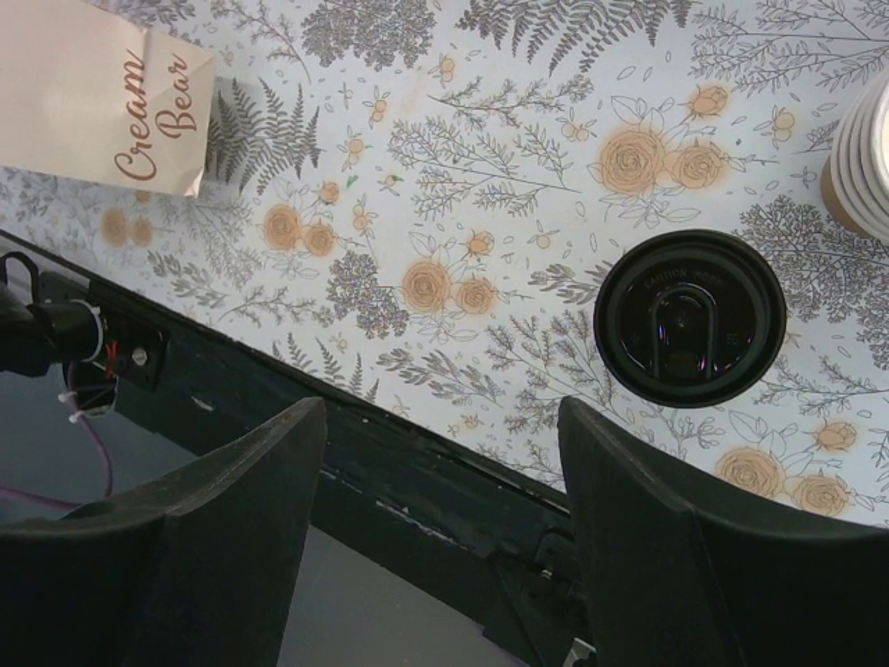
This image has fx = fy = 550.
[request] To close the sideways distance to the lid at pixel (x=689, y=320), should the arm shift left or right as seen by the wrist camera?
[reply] right
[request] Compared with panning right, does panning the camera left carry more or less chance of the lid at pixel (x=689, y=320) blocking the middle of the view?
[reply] less
